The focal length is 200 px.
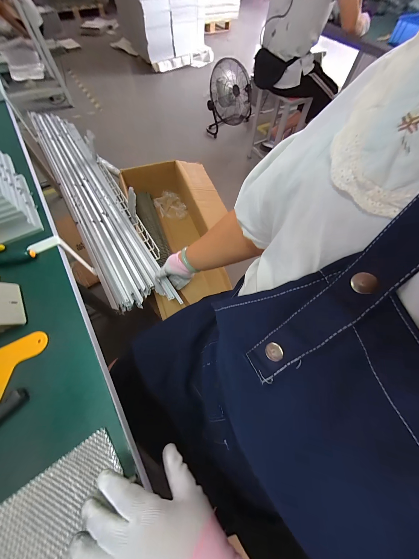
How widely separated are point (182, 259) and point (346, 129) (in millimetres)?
400

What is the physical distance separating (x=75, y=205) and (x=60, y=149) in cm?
34.7

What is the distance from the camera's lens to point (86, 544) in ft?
0.620

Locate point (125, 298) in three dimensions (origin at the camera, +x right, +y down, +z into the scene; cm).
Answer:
(-22.4, 5.1, 52.0)

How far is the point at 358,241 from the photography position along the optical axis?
0.135 m

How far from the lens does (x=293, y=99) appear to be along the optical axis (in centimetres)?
131.8

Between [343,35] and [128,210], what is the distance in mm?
1839

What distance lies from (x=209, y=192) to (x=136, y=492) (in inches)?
33.89

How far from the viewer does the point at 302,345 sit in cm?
14.6

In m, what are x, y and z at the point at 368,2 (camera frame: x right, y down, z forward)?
(1.133, -1.971, 1.432)

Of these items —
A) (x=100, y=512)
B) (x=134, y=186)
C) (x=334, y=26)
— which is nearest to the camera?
(x=100, y=512)

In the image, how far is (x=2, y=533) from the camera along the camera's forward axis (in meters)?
0.220

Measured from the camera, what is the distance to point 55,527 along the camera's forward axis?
225mm

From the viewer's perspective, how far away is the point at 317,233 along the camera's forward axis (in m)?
0.150

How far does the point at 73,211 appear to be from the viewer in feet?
2.124

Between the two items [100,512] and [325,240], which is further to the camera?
[100,512]

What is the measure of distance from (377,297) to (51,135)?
119.8cm

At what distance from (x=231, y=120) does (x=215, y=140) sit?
1.063 ft

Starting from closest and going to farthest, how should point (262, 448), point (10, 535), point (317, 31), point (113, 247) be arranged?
1. point (262, 448)
2. point (10, 535)
3. point (113, 247)
4. point (317, 31)

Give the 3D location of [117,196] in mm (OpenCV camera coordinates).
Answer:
(-352, -314, 755)

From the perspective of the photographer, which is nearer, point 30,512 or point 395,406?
point 395,406

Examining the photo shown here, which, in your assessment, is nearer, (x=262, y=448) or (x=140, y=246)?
(x=262, y=448)

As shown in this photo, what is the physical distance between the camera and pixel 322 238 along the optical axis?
149 millimetres
